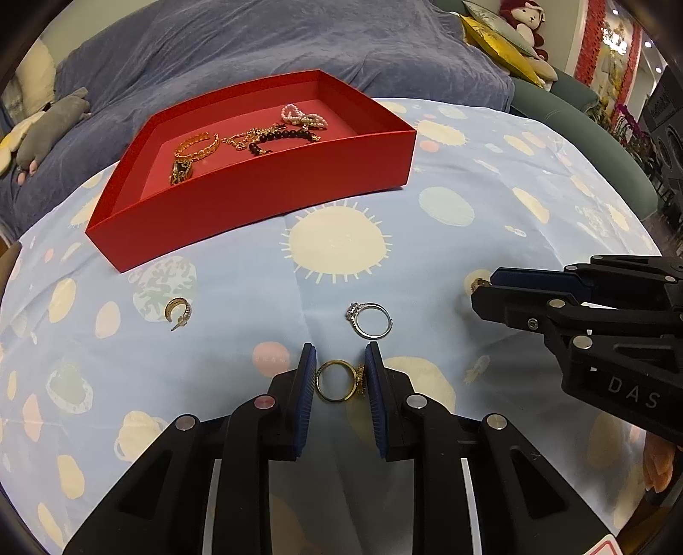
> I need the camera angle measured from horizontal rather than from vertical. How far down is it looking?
Roughly 56 deg.
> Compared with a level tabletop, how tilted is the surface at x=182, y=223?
Roughly 89 deg.
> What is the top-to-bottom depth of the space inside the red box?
Roughly 4.9 centimeters.
